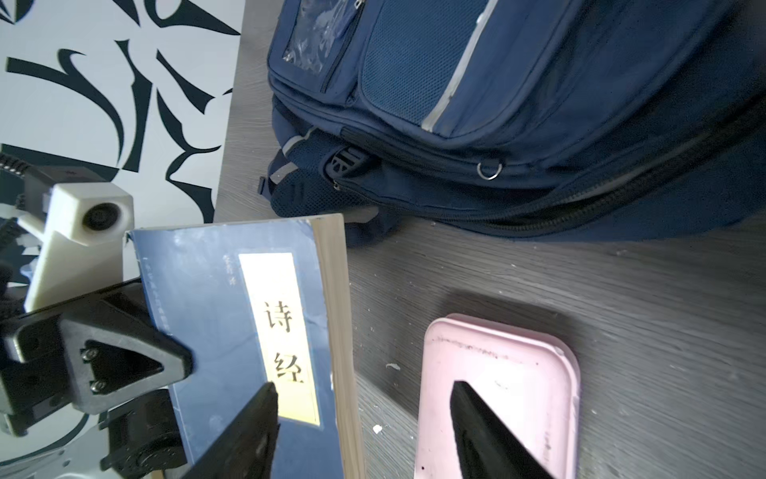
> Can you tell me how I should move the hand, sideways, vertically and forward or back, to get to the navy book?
Left: 2.6 inches, up: 0.3 inches, forward: 2.0 inches
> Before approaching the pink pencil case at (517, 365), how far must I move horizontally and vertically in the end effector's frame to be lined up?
Right: 3.3 inches, down: 1.7 inches
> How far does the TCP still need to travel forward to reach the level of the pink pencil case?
Approximately 1.9 inches
